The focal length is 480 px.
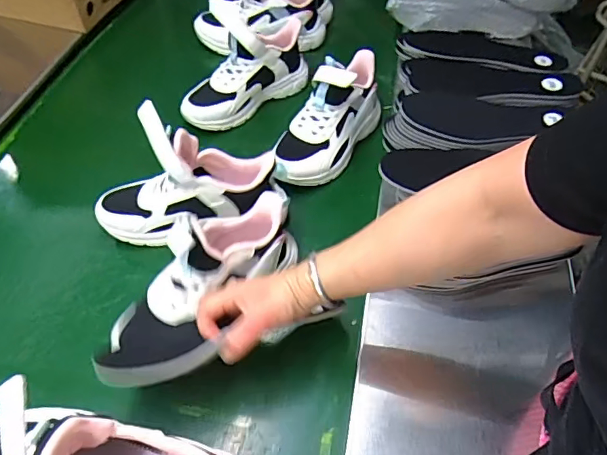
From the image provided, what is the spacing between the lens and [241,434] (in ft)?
1.541

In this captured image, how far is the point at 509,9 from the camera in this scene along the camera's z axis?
0.839 m

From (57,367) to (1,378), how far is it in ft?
0.180

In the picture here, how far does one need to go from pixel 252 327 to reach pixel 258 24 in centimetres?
61.8

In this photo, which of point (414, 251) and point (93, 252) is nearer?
point (414, 251)

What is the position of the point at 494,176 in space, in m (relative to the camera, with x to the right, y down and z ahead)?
(0.139, -0.036, 0.347)

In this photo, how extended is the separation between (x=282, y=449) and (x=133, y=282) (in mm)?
266

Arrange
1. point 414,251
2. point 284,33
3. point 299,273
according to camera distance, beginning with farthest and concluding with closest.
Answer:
1. point 284,33
2. point 299,273
3. point 414,251

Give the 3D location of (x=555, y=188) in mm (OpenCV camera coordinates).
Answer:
(168, -25, 317)

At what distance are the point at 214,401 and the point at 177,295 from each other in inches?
4.63

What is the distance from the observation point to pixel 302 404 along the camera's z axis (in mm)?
494

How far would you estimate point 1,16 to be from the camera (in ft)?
2.978

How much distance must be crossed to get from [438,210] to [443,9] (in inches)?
24.55

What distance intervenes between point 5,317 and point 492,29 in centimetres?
87.3

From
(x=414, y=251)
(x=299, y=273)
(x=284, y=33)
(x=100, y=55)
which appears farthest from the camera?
(x=100, y=55)

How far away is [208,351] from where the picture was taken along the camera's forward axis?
0.418m

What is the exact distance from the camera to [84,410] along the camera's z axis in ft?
1.542

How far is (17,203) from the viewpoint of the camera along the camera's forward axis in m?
0.633

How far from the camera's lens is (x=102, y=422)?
358 mm

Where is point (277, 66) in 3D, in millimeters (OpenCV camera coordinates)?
(-40, -250, 765)

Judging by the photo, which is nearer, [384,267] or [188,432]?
[384,267]

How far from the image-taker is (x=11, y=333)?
532 mm

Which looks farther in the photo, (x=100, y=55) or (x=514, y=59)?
(x=100, y=55)
